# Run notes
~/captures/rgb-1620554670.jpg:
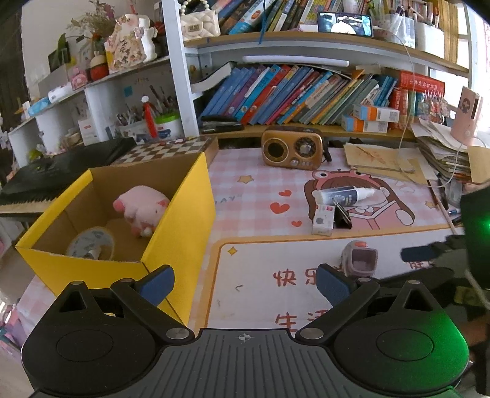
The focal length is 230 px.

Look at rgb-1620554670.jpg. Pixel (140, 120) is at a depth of 0.77 meters.
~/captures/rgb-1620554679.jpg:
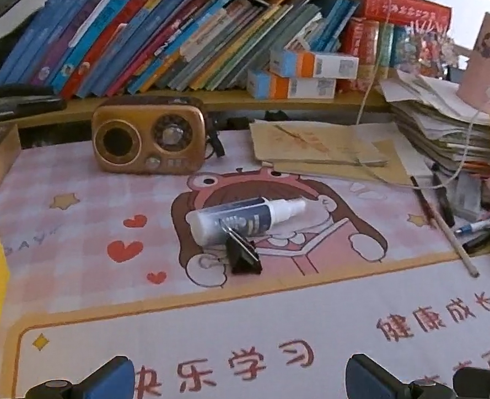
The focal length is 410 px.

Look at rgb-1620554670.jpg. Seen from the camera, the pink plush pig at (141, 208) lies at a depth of 0.31 meters.
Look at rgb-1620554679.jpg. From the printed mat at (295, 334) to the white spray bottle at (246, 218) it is 0.12 meters.
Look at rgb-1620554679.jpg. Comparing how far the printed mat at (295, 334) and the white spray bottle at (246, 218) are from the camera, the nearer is the printed mat.
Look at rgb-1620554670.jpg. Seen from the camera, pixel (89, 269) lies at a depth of 0.17 meters.
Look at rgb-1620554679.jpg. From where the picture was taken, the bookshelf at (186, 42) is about 0.64 meters away.
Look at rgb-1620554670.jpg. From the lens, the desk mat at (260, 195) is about 0.43 meters away.
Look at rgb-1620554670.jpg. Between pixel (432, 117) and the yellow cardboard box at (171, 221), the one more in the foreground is the yellow cardboard box at (171, 221).
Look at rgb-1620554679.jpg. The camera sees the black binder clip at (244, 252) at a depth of 0.34 meters.
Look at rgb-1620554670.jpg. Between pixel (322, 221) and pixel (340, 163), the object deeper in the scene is pixel (340, 163).
